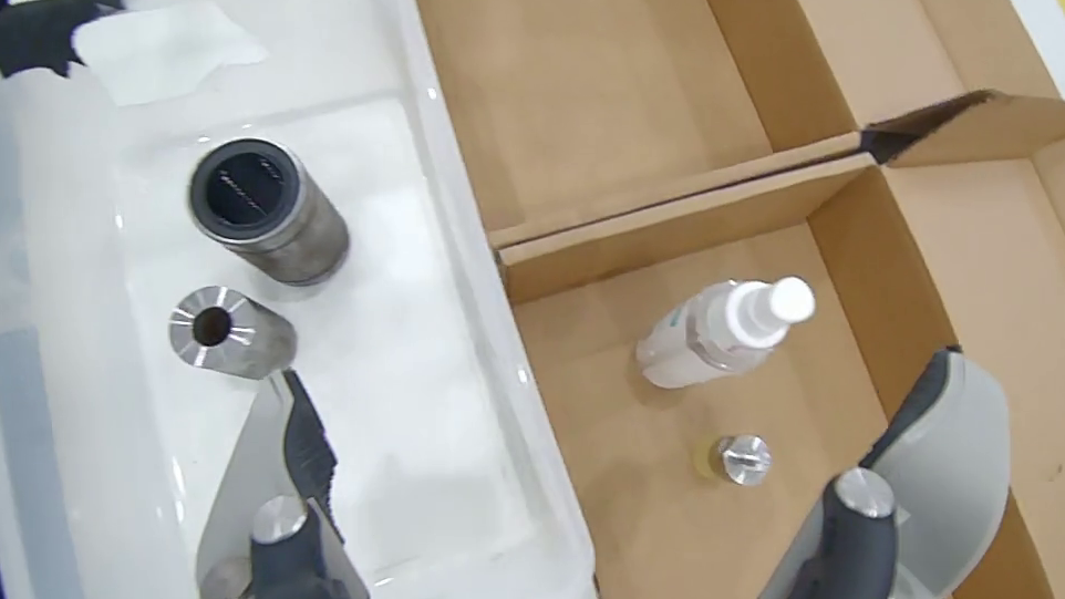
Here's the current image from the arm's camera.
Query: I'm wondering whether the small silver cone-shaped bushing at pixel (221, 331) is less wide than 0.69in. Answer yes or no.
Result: no
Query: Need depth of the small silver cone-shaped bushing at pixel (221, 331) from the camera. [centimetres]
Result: Somewhere near 24.1cm.
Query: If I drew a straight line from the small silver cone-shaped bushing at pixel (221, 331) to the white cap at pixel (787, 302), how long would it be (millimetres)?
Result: ~246mm
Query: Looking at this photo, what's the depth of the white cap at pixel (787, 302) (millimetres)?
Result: 179mm or so.
